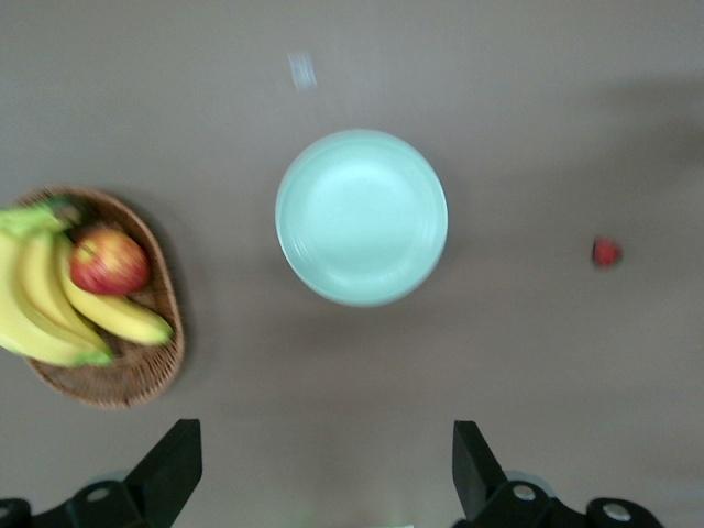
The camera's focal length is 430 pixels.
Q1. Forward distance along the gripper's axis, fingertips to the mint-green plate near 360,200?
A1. Something like 0.353 m.

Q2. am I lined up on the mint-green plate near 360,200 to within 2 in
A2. No

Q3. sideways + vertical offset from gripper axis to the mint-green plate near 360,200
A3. You'd move 0.015 m right and 0.112 m up.

